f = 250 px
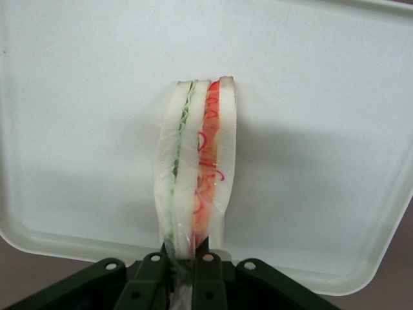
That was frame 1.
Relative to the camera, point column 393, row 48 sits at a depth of 8 inches.
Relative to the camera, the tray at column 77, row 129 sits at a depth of 9 inches.
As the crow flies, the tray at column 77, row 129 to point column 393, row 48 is 11 inches.
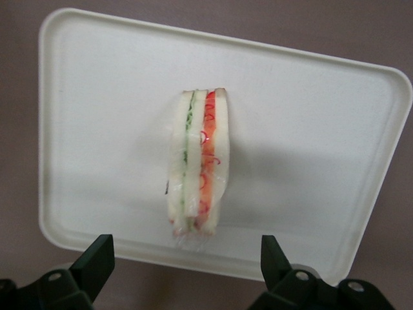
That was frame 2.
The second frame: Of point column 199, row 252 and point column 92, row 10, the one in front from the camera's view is point column 92, row 10.
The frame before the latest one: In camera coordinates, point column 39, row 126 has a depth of 9 inches.
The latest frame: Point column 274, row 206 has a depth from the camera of 11 inches.
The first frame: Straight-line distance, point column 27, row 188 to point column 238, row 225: 8 inches.
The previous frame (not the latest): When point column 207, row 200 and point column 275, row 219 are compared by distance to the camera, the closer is point column 207, row 200.
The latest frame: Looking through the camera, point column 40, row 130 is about 11 inches away.
